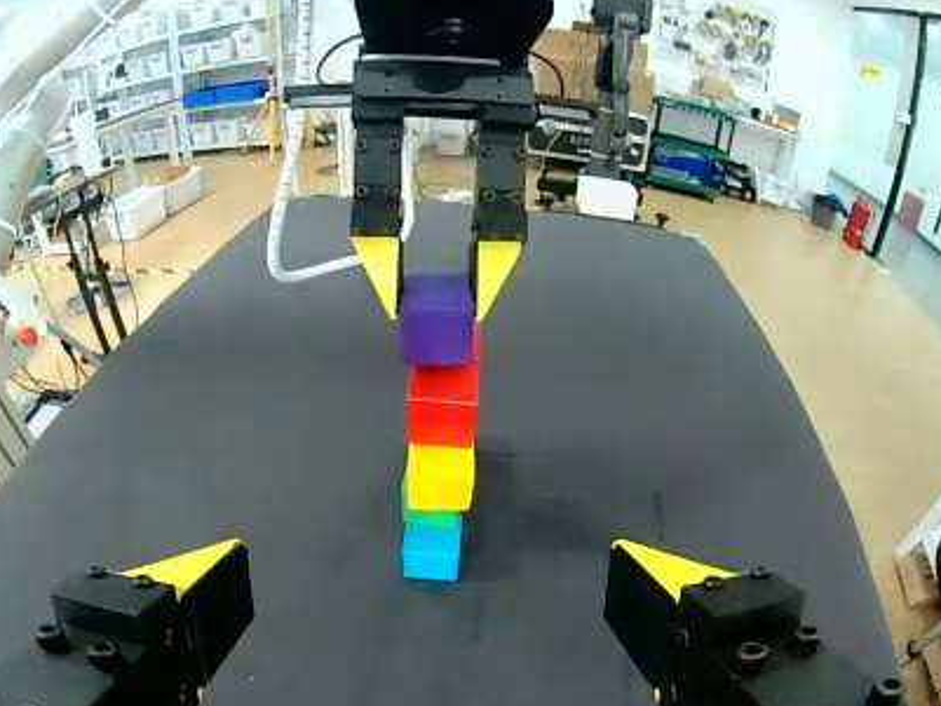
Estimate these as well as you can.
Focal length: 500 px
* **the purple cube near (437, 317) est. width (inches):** 1.2
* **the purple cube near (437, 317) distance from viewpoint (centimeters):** 20.5
